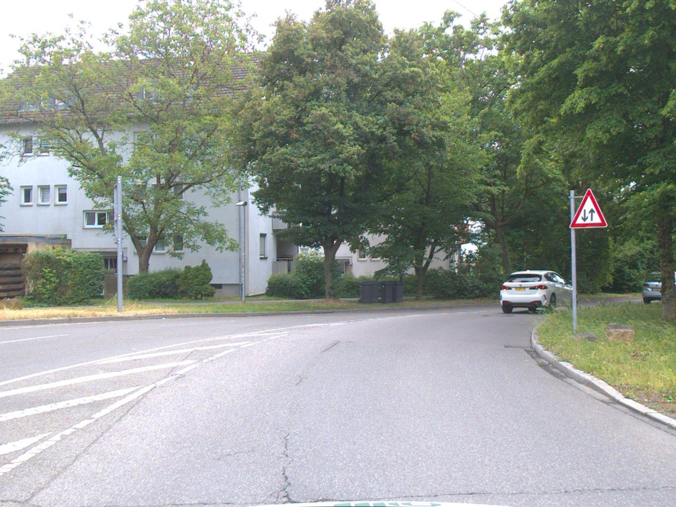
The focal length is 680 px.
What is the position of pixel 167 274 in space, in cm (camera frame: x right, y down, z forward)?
(-828, 96, 3327)

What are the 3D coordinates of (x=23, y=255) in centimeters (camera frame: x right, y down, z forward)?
(-1303, 8, 2854)

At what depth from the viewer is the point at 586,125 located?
1628 centimetres

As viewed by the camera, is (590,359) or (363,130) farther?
(363,130)

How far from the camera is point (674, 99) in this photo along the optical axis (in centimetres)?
1218

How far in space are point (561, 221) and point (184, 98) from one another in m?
24.7

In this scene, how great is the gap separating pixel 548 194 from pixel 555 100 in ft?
71.4

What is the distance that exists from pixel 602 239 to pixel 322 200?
2240 centimetres

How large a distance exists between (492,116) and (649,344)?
25.3 m

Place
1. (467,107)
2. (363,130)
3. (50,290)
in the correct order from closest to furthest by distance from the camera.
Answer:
1. (363,130)
2. (50,290)
3. (467,107)

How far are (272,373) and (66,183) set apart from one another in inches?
1376

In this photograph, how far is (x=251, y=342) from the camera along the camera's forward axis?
12120 millimetres

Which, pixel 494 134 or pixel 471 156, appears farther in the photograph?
pixel 494 134

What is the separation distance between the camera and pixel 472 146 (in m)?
35.3

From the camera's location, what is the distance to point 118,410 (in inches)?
259

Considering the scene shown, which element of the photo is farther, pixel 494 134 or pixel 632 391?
pixel 494 134

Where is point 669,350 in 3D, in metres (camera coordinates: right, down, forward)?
(5.12, 1.43, 10.45)

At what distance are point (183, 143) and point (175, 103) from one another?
4.27 meters

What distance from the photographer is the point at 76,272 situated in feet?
87.2

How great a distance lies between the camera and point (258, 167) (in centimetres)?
2939

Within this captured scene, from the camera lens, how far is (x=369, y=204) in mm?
28807

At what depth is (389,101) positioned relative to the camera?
24.5 meters

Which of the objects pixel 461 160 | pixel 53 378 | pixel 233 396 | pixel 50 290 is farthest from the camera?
pixel 461 160
